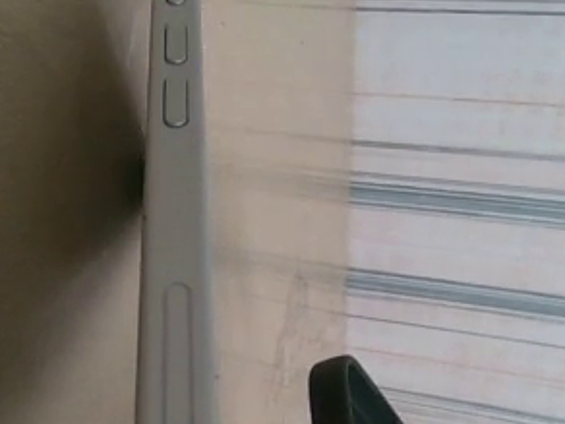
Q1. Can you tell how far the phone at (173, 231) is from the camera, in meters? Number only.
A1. 0.091

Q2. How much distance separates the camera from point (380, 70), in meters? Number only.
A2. 0.454

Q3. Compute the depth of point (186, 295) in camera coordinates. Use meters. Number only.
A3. 0.086

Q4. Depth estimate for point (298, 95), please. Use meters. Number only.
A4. 0.329

